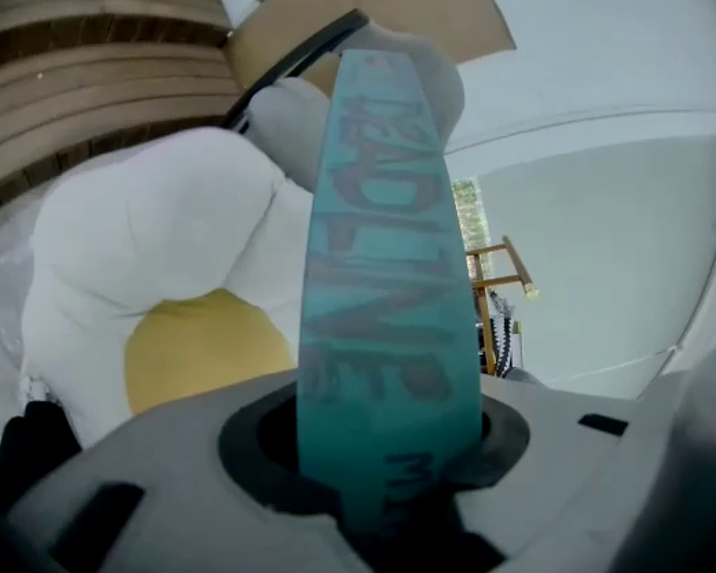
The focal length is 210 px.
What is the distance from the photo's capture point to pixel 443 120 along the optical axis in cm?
50.7

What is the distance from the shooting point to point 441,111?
0.490 m

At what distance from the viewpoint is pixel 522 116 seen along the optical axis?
45.6 cm

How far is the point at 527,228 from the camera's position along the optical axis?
0.801 metres

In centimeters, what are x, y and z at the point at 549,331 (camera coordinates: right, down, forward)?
(127.6, 34.2, 108.3)

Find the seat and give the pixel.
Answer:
(150, 243)

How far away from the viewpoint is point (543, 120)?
16.28 inches

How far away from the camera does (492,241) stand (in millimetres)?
918

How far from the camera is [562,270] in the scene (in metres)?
0.826

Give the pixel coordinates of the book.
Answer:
(384, 298)

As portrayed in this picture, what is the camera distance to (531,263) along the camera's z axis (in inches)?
35.03

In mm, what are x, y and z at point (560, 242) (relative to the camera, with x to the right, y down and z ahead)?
(1007, -195, 757)
